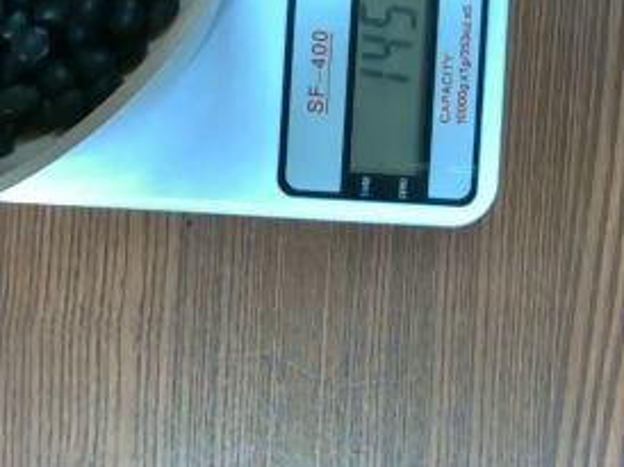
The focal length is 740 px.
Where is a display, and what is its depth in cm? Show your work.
Pixel: (390, 85)
Endpoints: (355, 79), (426, 81)
Size in pixels = sqrt((426 - 355)**2 + (81 - 79)**2) = 71 px
Actual size ~ 1.9 cm
Depth = focal length * actual size / size in pixels = 740 * 1.9 / 71 = 19.8 cm
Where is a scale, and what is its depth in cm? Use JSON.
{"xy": [324, 119], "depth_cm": 19.9}
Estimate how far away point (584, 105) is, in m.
0.221
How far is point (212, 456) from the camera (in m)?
0.221
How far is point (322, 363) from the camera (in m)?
0.221
